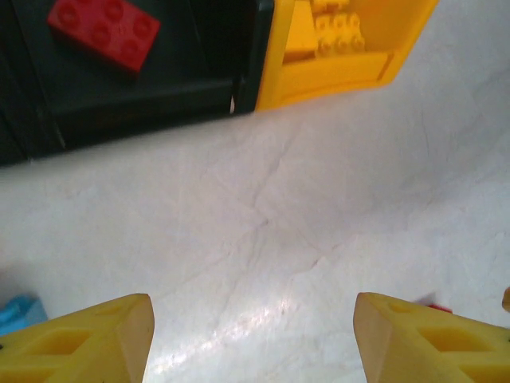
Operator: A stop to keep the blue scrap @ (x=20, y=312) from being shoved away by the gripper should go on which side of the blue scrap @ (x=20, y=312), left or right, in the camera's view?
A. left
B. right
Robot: A
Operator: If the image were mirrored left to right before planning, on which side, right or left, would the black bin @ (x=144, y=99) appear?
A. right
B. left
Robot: A
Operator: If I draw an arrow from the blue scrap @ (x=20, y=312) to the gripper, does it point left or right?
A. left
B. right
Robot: B
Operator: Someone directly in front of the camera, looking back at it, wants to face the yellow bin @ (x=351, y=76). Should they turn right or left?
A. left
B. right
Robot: A
